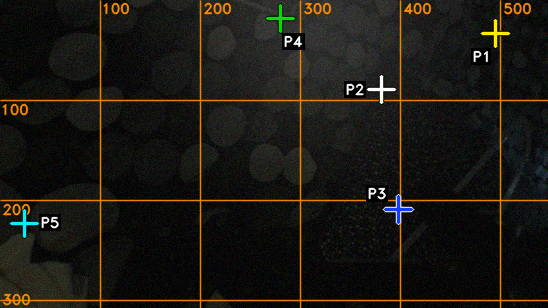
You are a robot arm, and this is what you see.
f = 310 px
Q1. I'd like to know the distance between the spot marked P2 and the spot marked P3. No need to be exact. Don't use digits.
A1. Eight inches

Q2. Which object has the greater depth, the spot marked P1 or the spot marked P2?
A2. The spot marked P1

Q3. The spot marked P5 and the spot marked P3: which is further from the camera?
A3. The spot marked P3

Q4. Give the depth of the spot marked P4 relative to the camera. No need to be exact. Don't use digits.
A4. Eighteen inches

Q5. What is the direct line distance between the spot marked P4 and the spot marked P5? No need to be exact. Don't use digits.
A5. Sixteen inches

